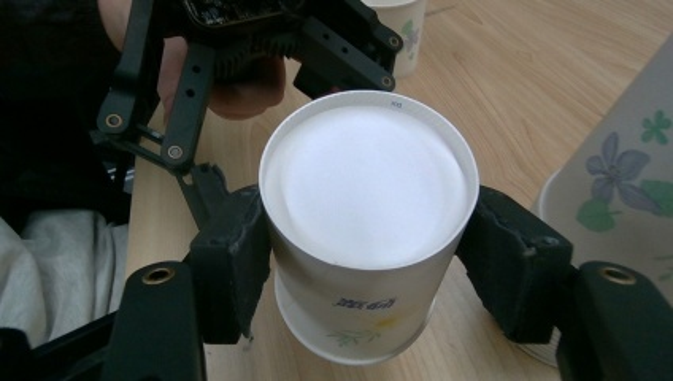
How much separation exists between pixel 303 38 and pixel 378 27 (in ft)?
0.122

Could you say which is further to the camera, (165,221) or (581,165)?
(165,221)

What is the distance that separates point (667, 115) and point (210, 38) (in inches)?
5.81

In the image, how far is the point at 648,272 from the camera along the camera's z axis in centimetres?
10.5

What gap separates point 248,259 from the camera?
75 mm

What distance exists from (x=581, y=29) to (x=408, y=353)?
0.375 metres

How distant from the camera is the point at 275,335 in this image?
0.726 ft

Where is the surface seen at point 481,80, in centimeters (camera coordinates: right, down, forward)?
(14.2, -10.7, 33.6)

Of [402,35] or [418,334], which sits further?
[402,35]

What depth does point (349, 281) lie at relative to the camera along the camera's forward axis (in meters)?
0.076

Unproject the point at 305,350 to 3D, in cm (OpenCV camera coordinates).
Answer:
(-1.9, 9.9, 21.3)

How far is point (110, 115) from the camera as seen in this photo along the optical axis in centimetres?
12.0

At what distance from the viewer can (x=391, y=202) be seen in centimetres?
8.4

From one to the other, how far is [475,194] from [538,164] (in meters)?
0.225

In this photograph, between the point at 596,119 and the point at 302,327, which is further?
the point at 596,119

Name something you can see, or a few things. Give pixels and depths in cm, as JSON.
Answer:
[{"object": "upside-down paper cup", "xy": [364, 213], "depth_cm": 8.3}, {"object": "wooden worktop", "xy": [516, 70], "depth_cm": 33.6}]

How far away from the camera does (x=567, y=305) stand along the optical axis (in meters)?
0.068

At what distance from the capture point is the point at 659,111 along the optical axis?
0.288 ft
